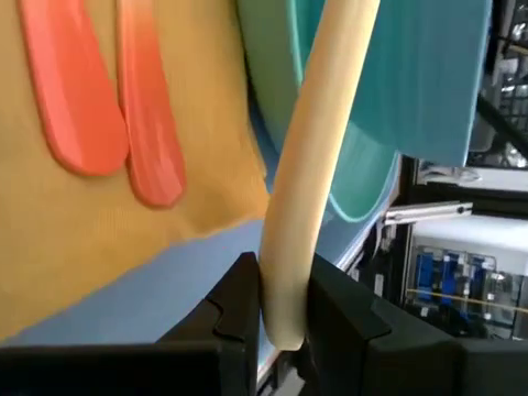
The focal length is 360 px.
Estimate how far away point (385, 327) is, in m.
0.062
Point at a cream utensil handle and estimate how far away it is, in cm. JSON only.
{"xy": [341, 43], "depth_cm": 8.0}
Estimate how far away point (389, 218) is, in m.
0.515
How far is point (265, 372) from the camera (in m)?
0.209
